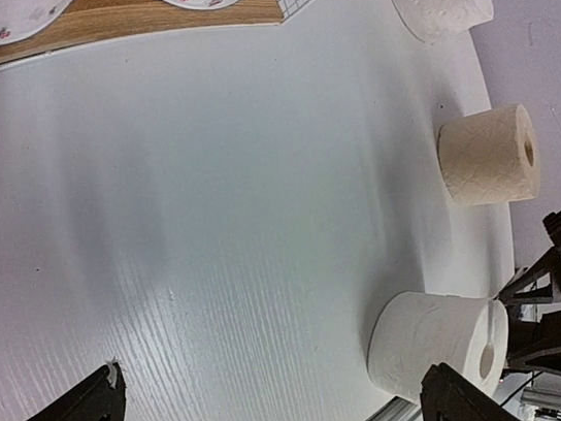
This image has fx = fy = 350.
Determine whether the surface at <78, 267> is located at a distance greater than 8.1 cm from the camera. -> yes
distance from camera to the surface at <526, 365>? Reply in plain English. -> Somewhere near 23.8 cm.
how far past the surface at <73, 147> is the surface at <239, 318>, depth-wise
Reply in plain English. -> That's about 5.6 cm.
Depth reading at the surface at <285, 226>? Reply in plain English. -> 26.3 cm.
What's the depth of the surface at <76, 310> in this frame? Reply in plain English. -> 17.5 cm, roughly.
